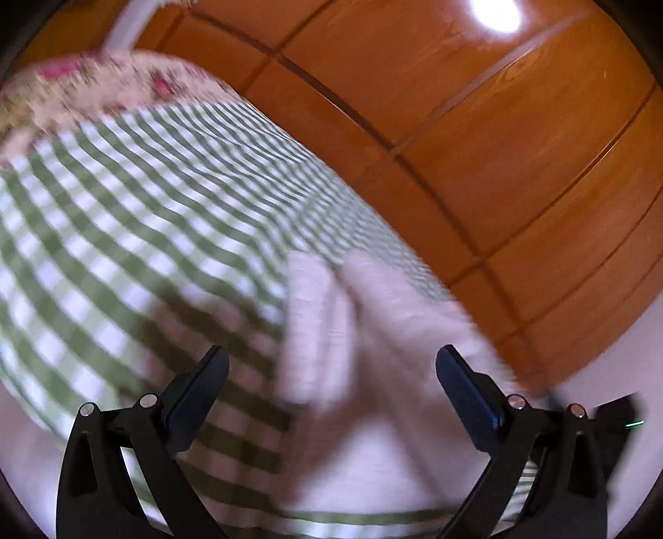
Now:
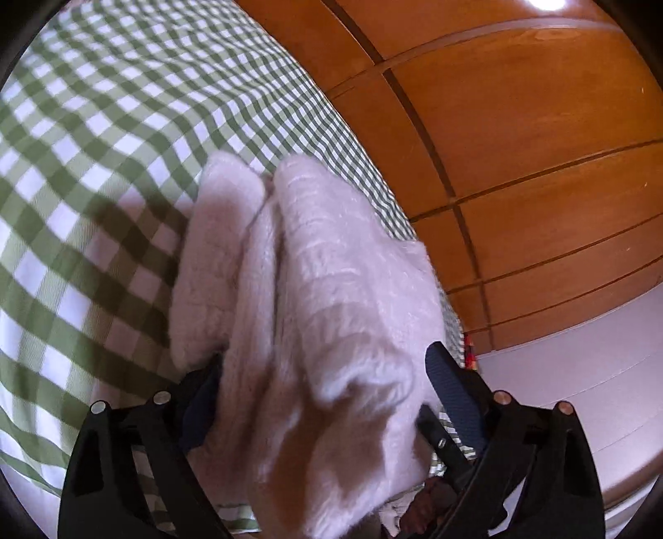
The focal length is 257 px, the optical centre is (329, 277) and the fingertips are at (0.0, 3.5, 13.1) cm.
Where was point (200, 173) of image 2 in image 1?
[286, 267]
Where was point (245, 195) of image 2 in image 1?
[322, 281]
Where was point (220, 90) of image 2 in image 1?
[276, 199]
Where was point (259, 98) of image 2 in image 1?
[306, 203]
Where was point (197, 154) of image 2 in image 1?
[279, 252]
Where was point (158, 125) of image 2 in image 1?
[247, 231]
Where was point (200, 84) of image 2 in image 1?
[261, 194]
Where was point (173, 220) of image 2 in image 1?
[275, 301]
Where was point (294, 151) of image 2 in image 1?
[342, 245]
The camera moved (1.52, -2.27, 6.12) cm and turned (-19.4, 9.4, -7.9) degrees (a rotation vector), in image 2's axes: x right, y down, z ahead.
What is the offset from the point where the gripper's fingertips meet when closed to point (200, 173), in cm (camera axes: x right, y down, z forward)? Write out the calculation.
Match in image 1: (286, 267)
Lens distortion: too large to triangulate
Estimated depth ≈ 14.7 cm
Right of the camera ≈ -8.7 cm
Down from the camera ≈ -7.0 cm
Offset = (right, down, depth) - fingertips = (-8.7, -7.0, 14.7) - (0.0, 3.5, 13.1) = (-8.7, -10.5, 1.6) cm
Between the fingers? no
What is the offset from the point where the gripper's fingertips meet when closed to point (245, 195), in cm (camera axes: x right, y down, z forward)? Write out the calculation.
Match in image 1: (322, 281)
Lens distortion: too large to triangulate
Estimated depth ≈ 15.6 cm
Right of the camera ≈ -5.5 cm
Down from the camera ≈ -5.4 cm
Offset = (right, down, depth) - fingertips = (-5.5, -5.4, 15.6) - (0.0, 3.5, 13.1) = (-5.5, -8.9, 2.5) cm
Between the fingers? no
